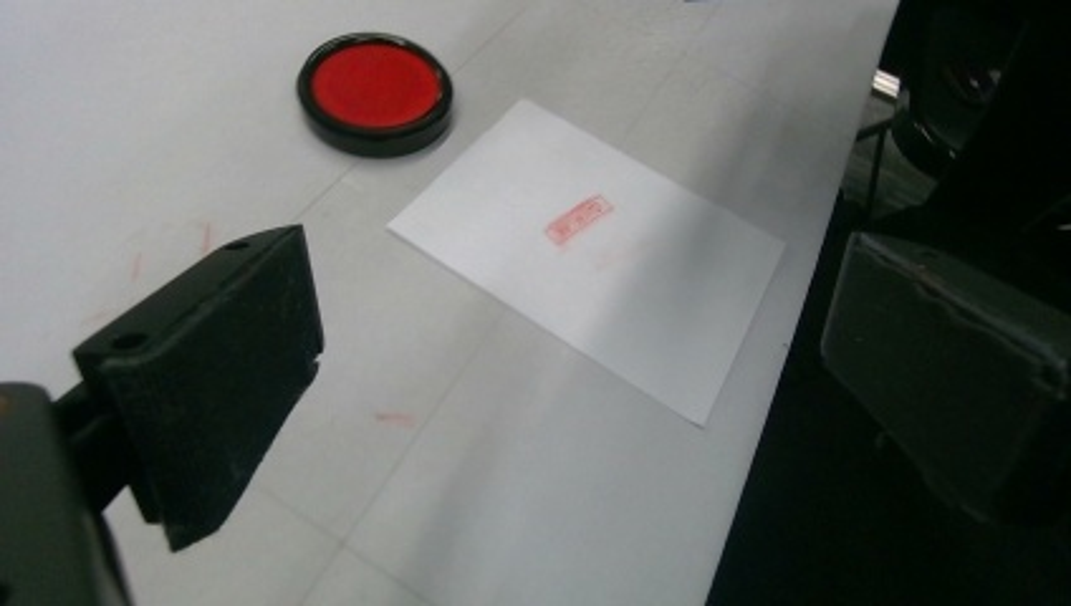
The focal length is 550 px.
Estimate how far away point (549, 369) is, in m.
0.207
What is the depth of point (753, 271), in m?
0.247
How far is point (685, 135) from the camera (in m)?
0.283
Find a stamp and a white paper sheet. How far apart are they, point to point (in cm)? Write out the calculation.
Stamp: pixel (592, 208), depth ≈ 24.9 cm
White paper sheet: pixel (630, 266), depth ≈ 23.7 cm
Difference across the image ≈ 3.1 cm
Depth difference = 24.9 − 23.7 = 1.2 cm
Distance = √(difference across the image² + depth difference²) = √(3.1² + 1.2²) = 3.3 cm
